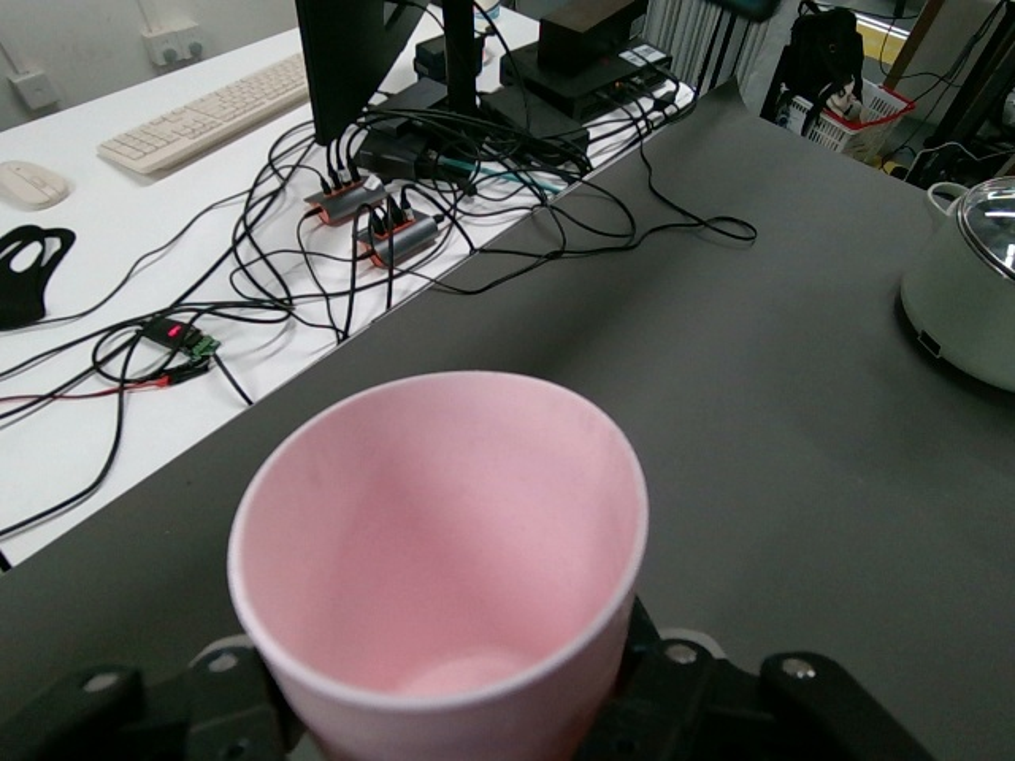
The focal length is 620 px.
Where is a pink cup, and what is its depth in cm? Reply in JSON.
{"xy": [438, 543], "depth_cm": 15.8}
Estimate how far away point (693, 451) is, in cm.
63.7
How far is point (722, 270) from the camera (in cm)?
81.1
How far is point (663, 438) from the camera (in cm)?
64.5
